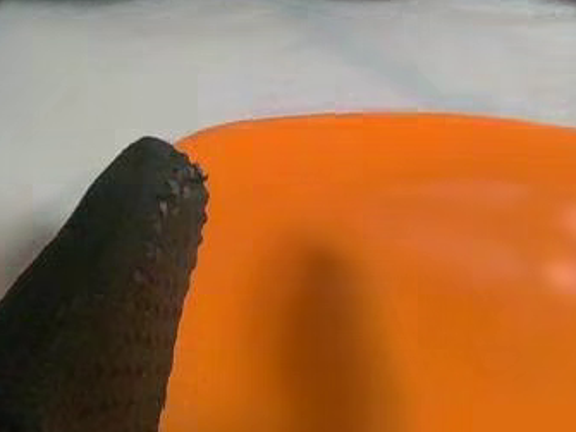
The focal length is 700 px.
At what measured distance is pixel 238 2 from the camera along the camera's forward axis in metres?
0.332

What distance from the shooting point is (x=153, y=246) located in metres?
0.080

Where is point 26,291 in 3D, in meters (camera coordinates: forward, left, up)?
(0.070, 0.025, -0.007)

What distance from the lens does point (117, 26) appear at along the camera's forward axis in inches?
11.50

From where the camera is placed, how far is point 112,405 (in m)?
0.071

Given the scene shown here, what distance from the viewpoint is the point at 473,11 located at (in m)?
0.374

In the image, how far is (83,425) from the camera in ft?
0.218

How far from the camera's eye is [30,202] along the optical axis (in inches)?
7.92

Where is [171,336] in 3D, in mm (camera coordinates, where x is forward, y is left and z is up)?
(88, 14, -15)

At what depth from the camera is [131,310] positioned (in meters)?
0.074

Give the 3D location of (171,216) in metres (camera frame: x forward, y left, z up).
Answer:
(0.086, 0.014, 0.000)

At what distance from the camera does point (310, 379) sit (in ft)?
0.472
